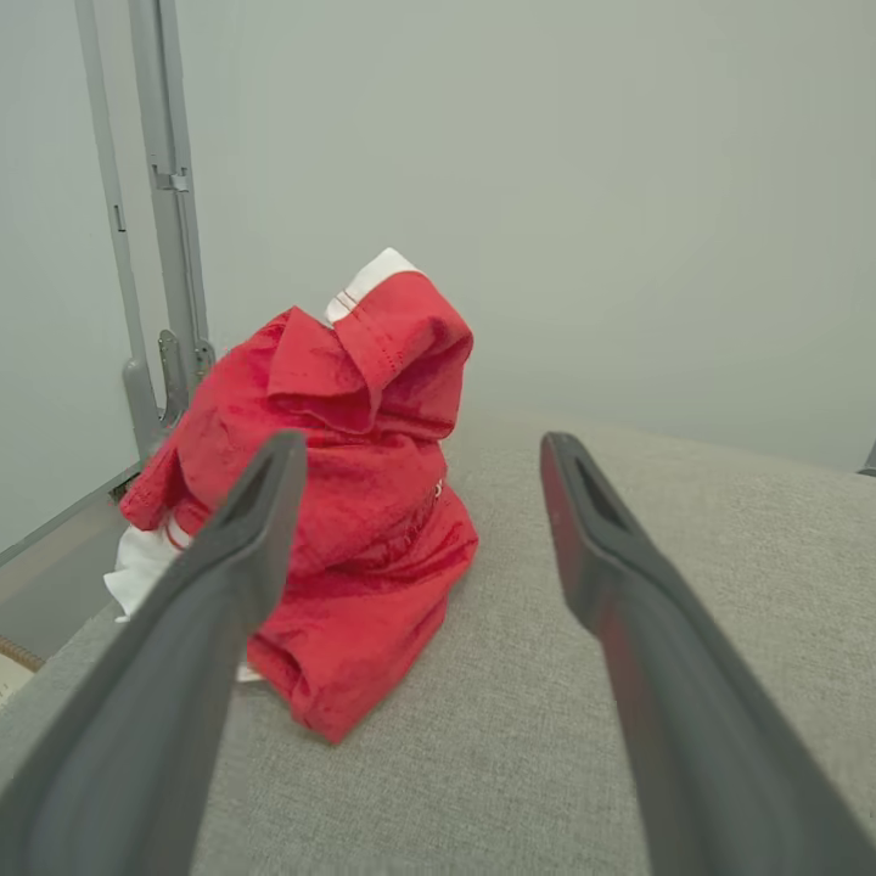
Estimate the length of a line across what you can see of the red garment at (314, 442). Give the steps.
Real span ≈ 15.6 cm
Opposite edges: (235, 348), (446, 599)
Apparent span = √((446 − 235)² + (599 − 348)²) = 328 px
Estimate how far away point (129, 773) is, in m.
0.056
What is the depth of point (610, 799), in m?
0.226
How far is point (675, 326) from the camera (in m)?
0.720
